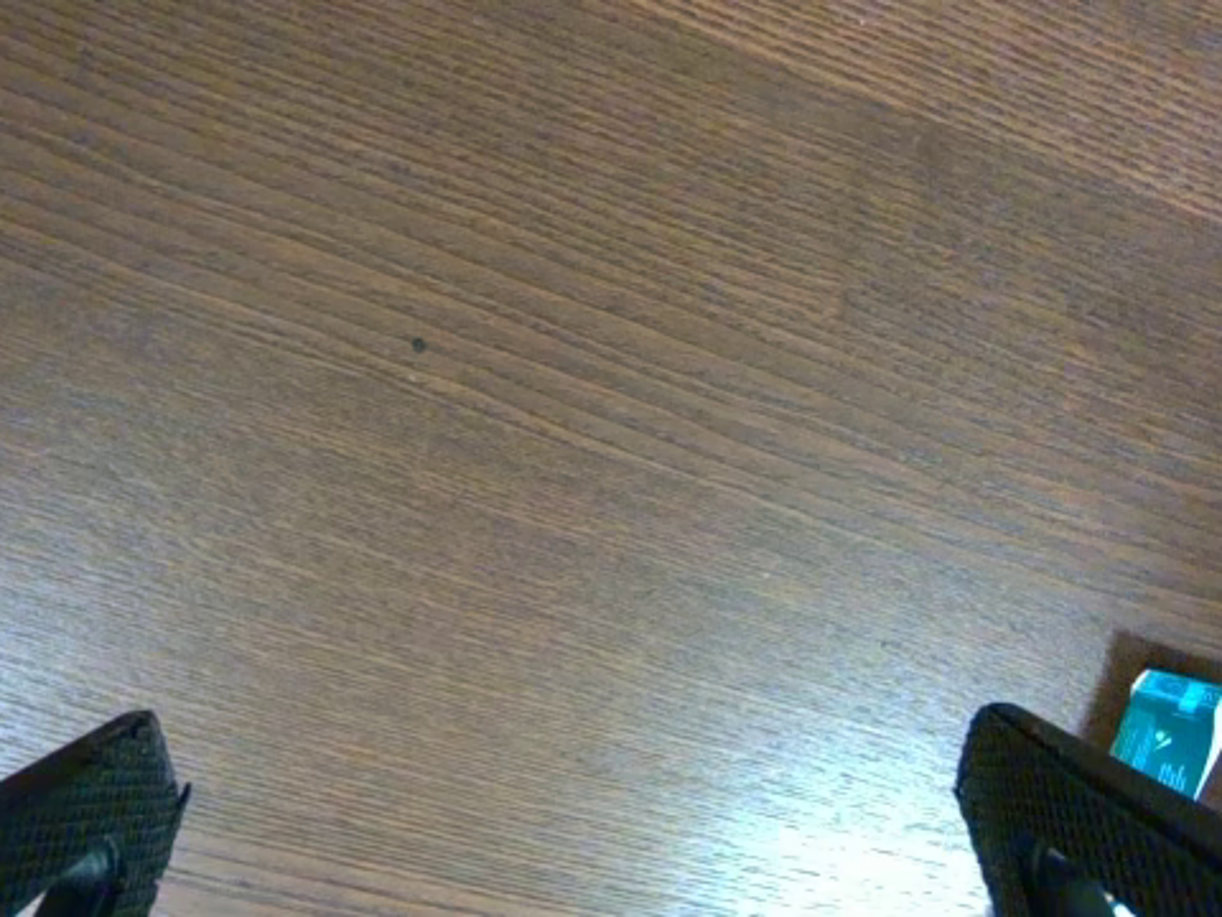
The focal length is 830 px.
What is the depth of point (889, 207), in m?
0.207
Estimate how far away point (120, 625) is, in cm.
22.4
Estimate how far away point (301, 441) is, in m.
0.215
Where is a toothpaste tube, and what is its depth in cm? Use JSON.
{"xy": [1174, 727], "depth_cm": 23.1}
